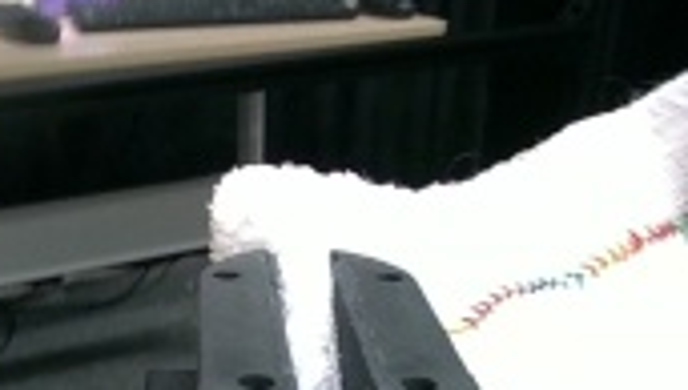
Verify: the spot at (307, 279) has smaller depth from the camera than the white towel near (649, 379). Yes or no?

yes

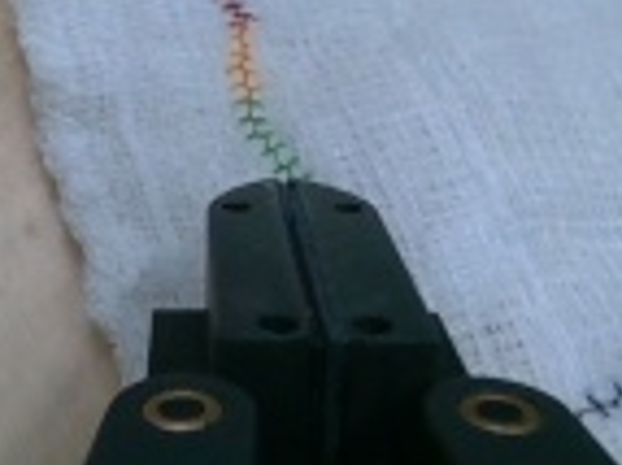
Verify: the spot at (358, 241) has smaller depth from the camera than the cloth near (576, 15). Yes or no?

yes

